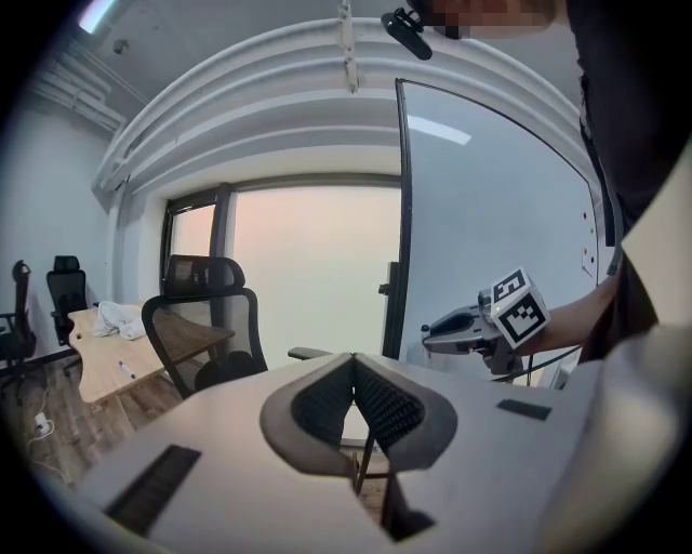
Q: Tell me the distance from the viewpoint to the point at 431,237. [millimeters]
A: It's roughly 318 mm from the lens.
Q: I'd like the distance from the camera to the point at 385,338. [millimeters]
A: About 324 mm from the camera.
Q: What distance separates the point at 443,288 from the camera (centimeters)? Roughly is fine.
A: Depth: 32 cm.
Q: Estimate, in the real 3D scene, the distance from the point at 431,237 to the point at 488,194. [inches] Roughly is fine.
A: That's roughly 8 in.
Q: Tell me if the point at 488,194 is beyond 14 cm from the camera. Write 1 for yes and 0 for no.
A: 1
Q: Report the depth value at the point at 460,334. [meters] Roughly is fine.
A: 0.22 m from the camera.
